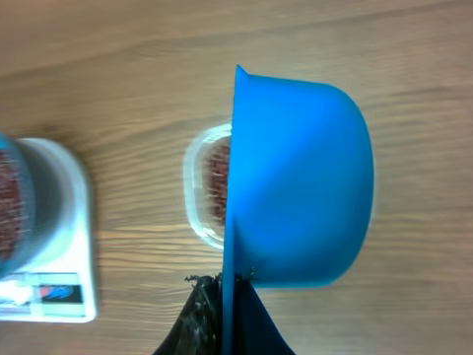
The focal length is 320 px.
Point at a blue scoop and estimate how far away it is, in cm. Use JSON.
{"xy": [301, 174], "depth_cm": 9.9}
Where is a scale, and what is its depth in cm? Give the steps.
Pixel: (47, 294)
Edges: (37, 320), (43, 139)
Size in the image = sqrt((43 - 37)**2 + (320 - 139)**2) = 181 px
True size ~ 21.9 cm
Distance from the camera = focal length * true size / size in the image = 320 * 21.9 / 181 = 38.7 cm
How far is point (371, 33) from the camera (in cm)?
32.4
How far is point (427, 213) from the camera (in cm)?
31.0
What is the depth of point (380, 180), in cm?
32.0
